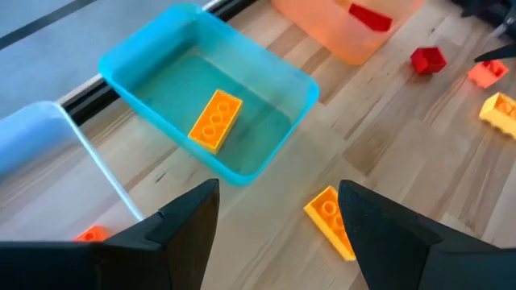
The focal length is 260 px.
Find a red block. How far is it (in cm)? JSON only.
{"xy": [429, 61], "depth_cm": 35.2}
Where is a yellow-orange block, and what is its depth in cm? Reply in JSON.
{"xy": [215, 121], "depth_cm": 28.0}
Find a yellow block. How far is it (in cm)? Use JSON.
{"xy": [498, 108], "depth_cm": 33.1}
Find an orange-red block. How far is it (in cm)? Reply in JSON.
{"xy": [489, 71], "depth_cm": 35.8}
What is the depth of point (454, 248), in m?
0.057
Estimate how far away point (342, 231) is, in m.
0.248
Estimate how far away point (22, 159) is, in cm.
24.9
